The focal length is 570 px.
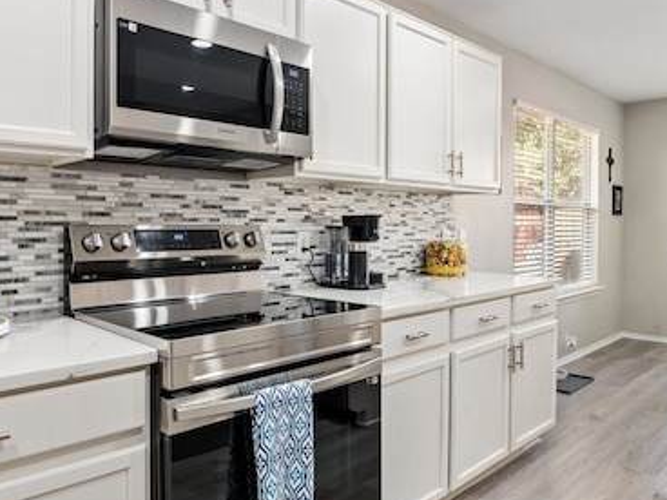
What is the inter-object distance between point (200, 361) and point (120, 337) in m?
0.25

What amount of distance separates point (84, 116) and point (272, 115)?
652 mm

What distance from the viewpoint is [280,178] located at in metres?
2.31

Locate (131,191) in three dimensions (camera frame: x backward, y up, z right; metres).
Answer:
(-2.00, 0.21, -0.73)

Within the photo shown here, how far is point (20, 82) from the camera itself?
1410 millimetres

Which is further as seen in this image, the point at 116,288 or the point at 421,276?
the point at 421,276

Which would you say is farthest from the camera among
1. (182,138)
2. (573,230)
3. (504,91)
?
(573,230)

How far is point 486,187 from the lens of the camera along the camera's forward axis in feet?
11.1

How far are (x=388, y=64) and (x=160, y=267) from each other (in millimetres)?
1389

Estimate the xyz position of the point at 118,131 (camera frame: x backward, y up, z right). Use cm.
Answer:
(-155, 33, -61)

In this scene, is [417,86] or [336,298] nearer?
[336,298]

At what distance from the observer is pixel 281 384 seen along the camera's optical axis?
1619 millimetres

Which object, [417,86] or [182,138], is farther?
[417,86]

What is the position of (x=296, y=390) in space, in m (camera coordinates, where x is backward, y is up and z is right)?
(-1.63, -0.39, -0.11)

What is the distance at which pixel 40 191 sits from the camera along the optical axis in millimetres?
1764

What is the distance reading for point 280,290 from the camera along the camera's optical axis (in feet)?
8.34

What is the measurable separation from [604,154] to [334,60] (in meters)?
4.49

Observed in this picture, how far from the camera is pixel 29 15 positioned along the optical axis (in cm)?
142

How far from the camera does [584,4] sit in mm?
3478

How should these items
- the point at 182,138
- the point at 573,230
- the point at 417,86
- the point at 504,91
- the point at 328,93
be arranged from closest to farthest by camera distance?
1. the point at 182,138
2. the point at 328,93
3. the point at 417,86
4. the point at 504,91
5. the point at 573,230

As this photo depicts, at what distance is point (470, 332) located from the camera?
259cm

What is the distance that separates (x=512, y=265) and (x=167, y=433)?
350cm

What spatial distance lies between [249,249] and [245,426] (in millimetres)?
900
